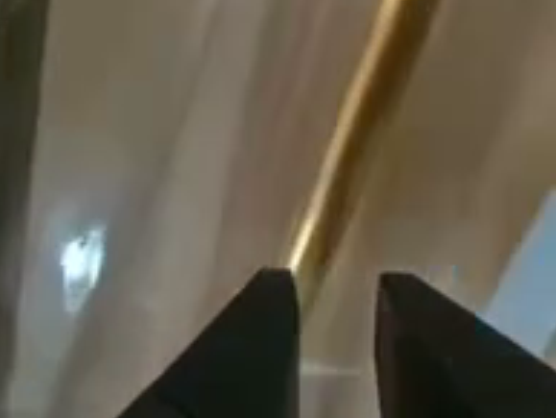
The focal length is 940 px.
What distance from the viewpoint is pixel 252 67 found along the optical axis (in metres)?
0.123

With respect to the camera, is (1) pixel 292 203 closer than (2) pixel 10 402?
Yes

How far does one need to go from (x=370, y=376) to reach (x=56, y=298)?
4.8 centimetres

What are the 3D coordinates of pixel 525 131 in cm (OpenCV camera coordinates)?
(3.1, -1.0, 11.8)

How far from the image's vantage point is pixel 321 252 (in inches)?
5.10

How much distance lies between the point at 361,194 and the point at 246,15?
28 millimetres

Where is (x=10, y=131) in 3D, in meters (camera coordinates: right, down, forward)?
(-0.039, -0.011, 0.134)

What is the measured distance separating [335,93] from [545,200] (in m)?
0.030

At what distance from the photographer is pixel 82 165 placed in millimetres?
133

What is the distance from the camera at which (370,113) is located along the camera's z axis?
12.2cm

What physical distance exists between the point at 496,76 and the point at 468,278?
27mm

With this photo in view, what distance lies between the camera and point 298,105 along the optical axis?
12.3 centimetres

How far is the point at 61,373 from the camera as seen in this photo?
5.75 inches

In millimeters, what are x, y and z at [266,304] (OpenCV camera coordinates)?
(-1, 9, 95)

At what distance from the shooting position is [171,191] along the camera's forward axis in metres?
0.132

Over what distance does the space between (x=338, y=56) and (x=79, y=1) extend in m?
0.036

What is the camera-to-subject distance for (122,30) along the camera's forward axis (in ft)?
0.411

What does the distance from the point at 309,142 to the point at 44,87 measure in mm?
39

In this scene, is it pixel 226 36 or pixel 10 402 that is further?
pixel 10 402

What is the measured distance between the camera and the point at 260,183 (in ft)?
0.420
